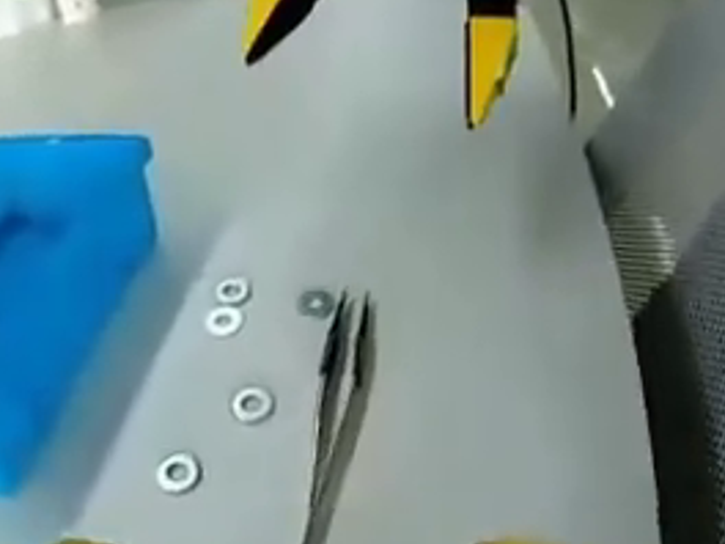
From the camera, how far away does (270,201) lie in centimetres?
29.7

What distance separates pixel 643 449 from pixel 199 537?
160mm

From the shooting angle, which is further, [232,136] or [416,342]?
[232,136]

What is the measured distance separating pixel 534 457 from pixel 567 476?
14mm

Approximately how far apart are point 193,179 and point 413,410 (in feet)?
0.61

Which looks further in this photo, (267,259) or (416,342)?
(267,259)

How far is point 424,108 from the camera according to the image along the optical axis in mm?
382

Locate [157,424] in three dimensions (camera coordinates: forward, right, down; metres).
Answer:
(0.195, -0.073, 0.055)

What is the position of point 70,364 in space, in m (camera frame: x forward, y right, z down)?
(0.202, -0.113, 0.036)

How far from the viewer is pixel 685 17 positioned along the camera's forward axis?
0.28m

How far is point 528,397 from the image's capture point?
0.687ft

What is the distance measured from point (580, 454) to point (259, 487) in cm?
11.3

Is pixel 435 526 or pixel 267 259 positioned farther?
pixel 267 259

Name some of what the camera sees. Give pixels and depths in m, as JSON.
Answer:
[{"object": "tweezers", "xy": [336, 427], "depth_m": 0.198}]

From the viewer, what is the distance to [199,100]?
392 millimetres

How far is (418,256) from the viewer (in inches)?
10.51

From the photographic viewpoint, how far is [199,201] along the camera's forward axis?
29.8cm

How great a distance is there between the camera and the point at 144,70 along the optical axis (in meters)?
0.44
